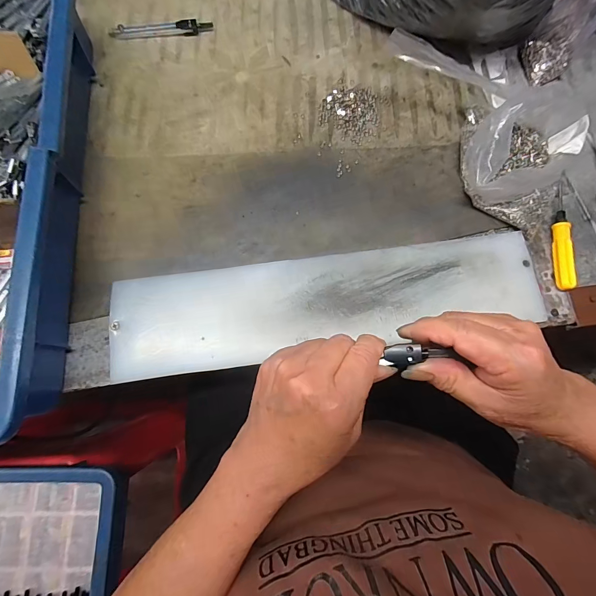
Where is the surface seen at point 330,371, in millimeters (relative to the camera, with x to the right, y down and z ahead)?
(18, 42, 189)

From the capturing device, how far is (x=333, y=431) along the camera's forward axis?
0.178 meters

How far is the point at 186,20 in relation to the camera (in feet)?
1.212

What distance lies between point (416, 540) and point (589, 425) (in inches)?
5.05

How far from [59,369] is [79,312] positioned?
5.2cm

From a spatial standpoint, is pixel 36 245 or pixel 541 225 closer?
pixel 36 245

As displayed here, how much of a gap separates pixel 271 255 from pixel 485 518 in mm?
260

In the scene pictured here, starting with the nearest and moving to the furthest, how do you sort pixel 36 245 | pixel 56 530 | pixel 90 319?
1. pixel 36 245
2. pixel 90 319
3. pixel 56 530

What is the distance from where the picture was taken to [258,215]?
337 mm

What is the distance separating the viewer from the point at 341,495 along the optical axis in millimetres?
259

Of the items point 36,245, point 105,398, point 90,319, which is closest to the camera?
point 36,245

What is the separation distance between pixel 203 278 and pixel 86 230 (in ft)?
0.407

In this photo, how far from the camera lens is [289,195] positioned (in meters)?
0.344

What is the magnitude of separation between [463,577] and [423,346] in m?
0.122

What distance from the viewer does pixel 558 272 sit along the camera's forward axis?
12.91 inches

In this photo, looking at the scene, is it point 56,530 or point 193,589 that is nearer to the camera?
point 193,589

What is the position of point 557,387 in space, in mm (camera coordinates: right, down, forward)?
(155, 53, 197)

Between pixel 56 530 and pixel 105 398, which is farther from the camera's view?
pixel 105 398

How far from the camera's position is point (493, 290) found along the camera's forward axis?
317 mm

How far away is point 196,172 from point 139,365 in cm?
20.1

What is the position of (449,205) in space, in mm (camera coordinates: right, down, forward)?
(159, -98, 346)

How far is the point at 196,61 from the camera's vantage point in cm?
37.1

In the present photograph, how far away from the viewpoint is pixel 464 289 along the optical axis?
0.317 metres
